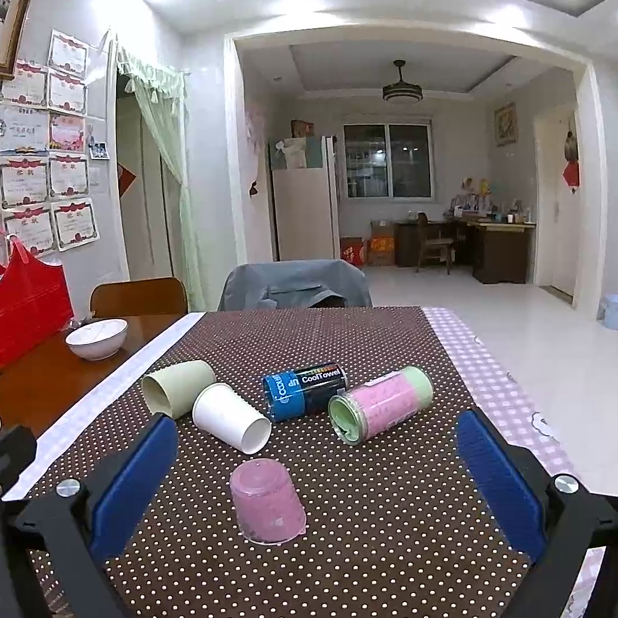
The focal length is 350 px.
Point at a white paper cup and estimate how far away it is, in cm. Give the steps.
Position in the image: (222, 413)
Edge pixels: (197, 397), (269, 437)
Apparent span = sqrt((269 - 197)^2 + (437 - 397)^2) = 82 px
Physical span: about 10.4 cm
Depth = focal length * physical span / apparent span = 350 * 10.4 / 82 = 44.4 cm
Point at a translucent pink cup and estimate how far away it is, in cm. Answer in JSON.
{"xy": [266, 500], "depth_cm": 26.6}
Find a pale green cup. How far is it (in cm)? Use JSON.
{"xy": [172, 388], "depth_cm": 45.4}
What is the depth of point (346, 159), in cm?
480.2
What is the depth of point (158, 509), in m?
0.311
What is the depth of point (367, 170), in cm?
481.6
